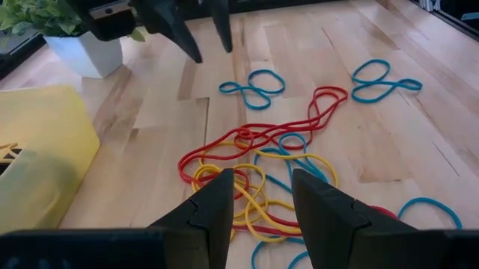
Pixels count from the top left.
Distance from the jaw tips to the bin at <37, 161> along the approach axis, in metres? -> 0.064 m
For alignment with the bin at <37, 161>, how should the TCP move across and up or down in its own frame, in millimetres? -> 162 mm to the left; 23 mm down
